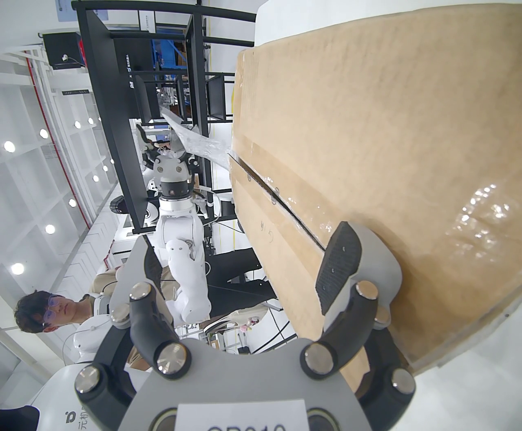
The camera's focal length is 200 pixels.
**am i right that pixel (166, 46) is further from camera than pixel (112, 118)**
Yes.

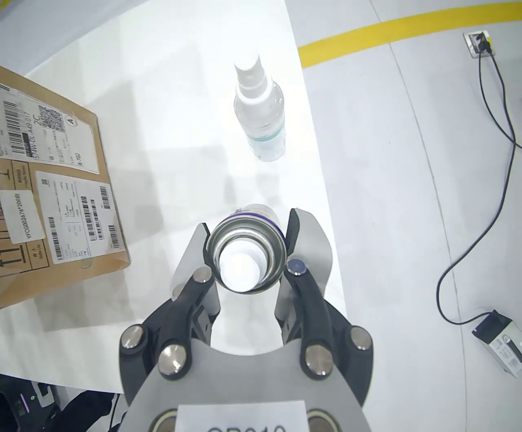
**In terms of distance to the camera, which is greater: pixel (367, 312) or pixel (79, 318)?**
Between pixel (367, 312) and pixel (79, 318), the one lying at greater depth is pixel (367, 312).

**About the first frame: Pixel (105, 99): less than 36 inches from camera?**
Yes.

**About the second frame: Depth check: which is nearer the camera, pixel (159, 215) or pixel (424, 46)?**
Of pixel (159, 215) and pixel (424, 46), the camera is closer to pixel (159, 215).

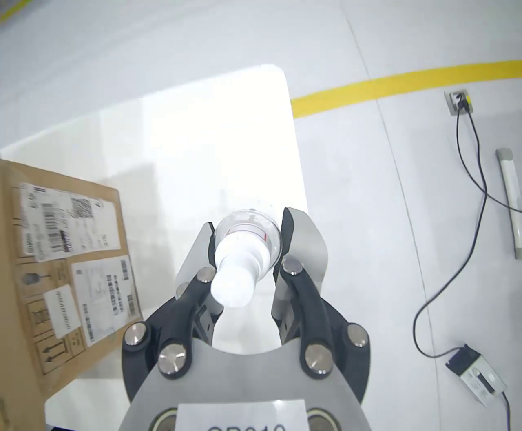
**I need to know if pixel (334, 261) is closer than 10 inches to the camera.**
No.

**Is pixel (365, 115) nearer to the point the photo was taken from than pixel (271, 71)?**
No.

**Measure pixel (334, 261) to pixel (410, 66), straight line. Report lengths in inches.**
Pixel (334, 261) and pixel (410, 66) are 35.3 inches apart.

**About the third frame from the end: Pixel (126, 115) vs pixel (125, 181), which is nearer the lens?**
Between pixel (126, 115) and pixel (125, 181), the lens is nearest to pixel (125, 181).

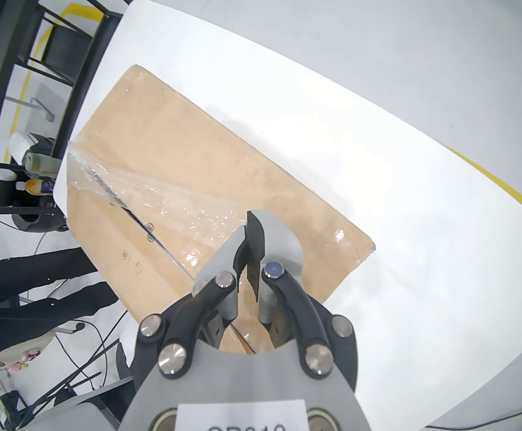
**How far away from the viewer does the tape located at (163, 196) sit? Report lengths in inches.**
The tape located at (163, 196) has a depth from the camera of 7.2 inches.

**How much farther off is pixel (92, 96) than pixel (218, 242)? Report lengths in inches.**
From the viewpoint, pixel (92, 96) is farther than pixel (218, 242) by approximately 11.9 inches.

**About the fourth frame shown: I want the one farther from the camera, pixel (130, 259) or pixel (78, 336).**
Between pixel (78, 336) and pixel (130, 259), the one that lies farther from the camera is pixel (78, 336).

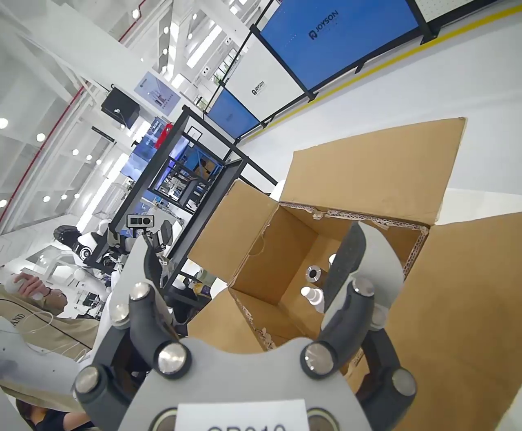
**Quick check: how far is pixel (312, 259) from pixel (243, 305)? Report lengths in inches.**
The straight-line distance between pixel (312, 259) and pixel (243, 305) is 8.4 inches.

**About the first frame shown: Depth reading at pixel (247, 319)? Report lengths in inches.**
The camera is separated from pixel (247, 319) by 55.0 inches.

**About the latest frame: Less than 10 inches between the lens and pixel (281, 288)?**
No.

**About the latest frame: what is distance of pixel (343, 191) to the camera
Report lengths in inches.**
The scene depth at pixel (343, 191) is 11.7 inches.

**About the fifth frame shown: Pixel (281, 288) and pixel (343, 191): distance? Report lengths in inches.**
Taking depth into account, pixel (281, 288) and pixel (343, 191) are 12.5 inches apart.

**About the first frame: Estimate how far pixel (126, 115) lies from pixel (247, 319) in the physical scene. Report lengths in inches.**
Pixel (247, 319) and pixel (126, 115) are 55.6 inches apart.

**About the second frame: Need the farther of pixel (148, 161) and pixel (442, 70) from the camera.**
Of pixel (148, 161) and pixel (442, 70), the one farther from the camera is pixel (442, 70).

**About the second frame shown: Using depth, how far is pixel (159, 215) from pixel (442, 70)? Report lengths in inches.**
The real-world distance between pixel (159, 215) and pixel (442, 70) is approximately 42.7 inches.

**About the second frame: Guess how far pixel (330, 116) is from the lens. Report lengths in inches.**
Measured from the camera, pixel (330, 116) is 29.4 inches away.

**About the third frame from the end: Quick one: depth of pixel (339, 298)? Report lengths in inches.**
The scene depth at pixel (339, 298) is 31.8 inches.

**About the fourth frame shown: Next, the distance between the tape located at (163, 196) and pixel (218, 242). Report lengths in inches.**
Measured in 3D, the distance from the tape located at (163, 196) to pixel (218, 242) is 3.0 inches.

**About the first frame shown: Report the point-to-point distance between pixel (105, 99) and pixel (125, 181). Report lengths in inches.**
The straight-line distance between pixel (105, 99) and pixel (125, 181) is 11.4 inches.

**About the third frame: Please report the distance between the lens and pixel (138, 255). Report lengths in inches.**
The distance from the camera to pixel (138, 255) is 12.2 inches.

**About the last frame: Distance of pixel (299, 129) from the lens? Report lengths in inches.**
The z-distance from the camera to pixel (299, 129) is 88.3 inches.

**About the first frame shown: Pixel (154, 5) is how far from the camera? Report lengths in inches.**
The camera is separated from pixel (154, 5) by 19.9 inches.

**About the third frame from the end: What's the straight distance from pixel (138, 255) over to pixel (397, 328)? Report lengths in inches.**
The straight-line distance between pixel (138, 255) and pixel (397, 328) is 38.8 inches.

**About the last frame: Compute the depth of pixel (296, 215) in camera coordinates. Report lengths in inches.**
The depth of pixel (296, 215) is 18.5 inches.

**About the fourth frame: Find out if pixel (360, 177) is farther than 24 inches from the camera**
No.

